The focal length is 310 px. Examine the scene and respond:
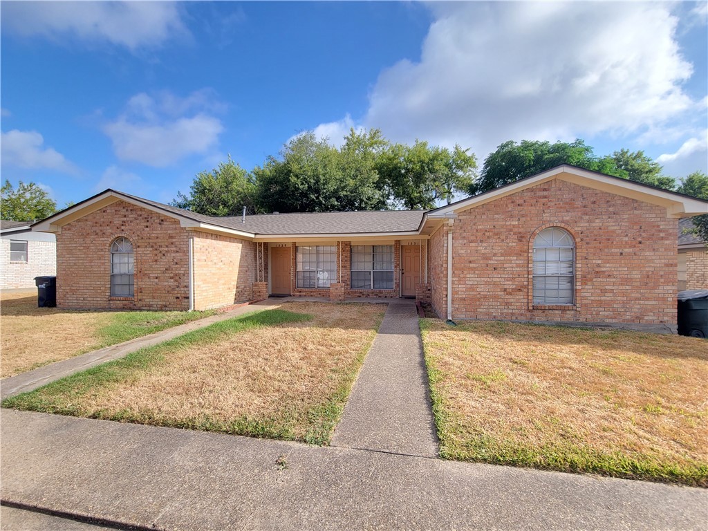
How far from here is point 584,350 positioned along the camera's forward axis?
18.6ft

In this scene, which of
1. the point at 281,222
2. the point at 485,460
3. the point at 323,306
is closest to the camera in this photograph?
the point at 485,460

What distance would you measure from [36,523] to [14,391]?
3.04m

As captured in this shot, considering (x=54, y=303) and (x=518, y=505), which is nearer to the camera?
(x=518, y=505)

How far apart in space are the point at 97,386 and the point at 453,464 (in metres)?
4.59

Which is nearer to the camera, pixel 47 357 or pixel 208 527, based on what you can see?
pixel 208 527

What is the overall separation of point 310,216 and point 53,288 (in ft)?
33.7

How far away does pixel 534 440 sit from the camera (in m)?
2.89

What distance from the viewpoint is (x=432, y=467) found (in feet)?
8.60

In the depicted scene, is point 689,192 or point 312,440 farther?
point 689,192

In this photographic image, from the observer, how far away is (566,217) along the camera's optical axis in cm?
769

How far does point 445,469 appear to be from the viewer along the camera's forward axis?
2.60 metres

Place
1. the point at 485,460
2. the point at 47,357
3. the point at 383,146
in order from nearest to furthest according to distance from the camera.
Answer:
the point at 485,460 < the point at 47,357 < the point at 383,146

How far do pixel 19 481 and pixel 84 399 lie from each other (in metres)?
1.49

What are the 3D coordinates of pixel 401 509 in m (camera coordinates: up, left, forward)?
(-1.71, -0.33, 2.19)

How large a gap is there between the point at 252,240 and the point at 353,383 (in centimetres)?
1017

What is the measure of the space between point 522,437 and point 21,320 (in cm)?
1232

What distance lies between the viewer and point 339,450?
2846 millimetres

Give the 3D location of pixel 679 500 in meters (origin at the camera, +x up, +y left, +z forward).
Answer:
(-1.71, -2.37, 2.27)

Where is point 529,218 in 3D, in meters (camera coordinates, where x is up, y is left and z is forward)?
(1.17, -4.41, 7.82)

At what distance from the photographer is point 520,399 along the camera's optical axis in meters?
3.71

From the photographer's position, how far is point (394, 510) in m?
2.18

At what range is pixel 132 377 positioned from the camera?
4.51 m
